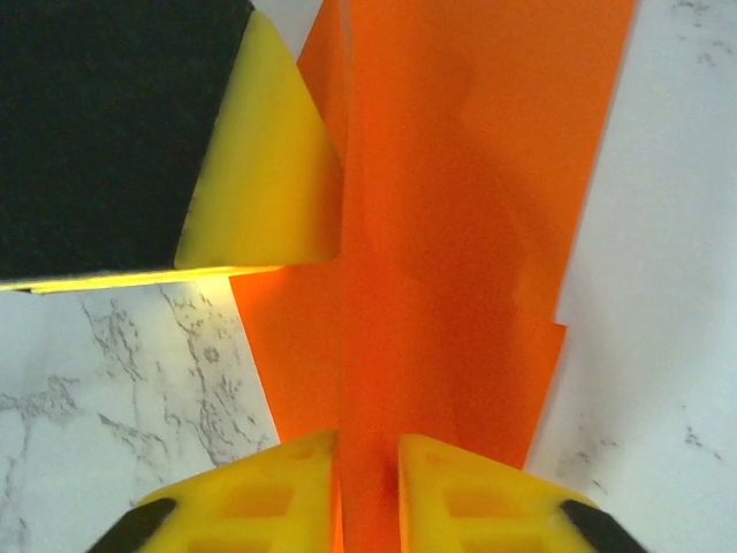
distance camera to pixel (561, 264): 101 millimeters
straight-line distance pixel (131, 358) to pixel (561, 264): 123 millimeters
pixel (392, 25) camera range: 130 millimeters
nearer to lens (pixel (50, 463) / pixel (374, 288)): Pixel (374, 288)
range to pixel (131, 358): 136 millimeters
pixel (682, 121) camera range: 102 millimeters
